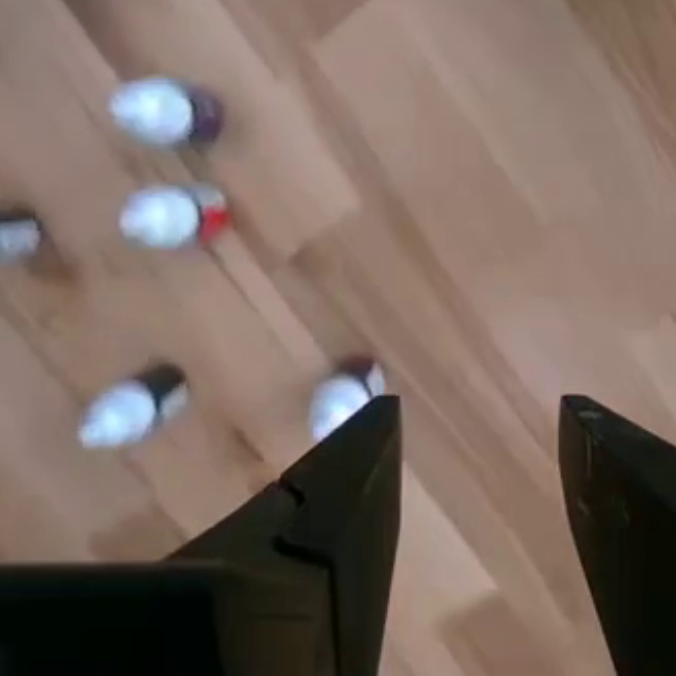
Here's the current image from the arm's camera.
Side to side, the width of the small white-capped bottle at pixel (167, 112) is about 2cm.
